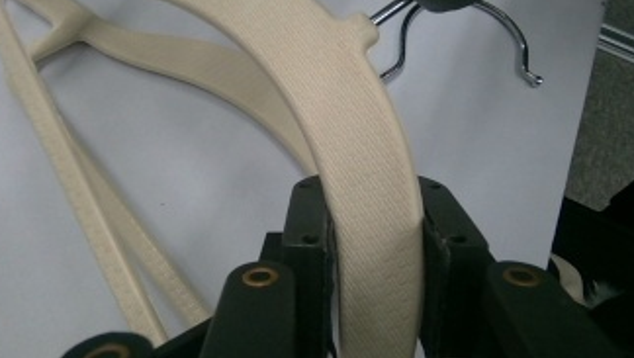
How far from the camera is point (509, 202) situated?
0.131 metres

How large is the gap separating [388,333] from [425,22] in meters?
0.119

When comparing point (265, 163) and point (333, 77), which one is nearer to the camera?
point (333, 77)

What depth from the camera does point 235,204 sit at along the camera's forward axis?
0.403 ft

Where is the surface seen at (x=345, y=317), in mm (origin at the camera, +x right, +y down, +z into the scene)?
(5, 25, 77)

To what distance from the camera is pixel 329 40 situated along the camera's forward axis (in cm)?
7.4

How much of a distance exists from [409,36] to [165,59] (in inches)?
3.32

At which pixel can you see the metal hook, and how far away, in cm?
(517,32), 15.5 cm

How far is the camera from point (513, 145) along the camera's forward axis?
0.139 meters

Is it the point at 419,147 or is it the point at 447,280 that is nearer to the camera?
the point at 447,280

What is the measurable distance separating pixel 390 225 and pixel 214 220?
0.062m

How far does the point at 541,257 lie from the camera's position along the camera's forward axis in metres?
0.125

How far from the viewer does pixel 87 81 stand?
0.439 feet

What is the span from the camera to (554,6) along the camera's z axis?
0.164 meters

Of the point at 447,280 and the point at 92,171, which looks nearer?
the point at 447,280

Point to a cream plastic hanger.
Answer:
(339, 98)

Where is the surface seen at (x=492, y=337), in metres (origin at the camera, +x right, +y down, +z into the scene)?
(0.028, 0.025, 0.066)

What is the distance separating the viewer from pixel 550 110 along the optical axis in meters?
0.145

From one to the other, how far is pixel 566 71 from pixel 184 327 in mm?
152
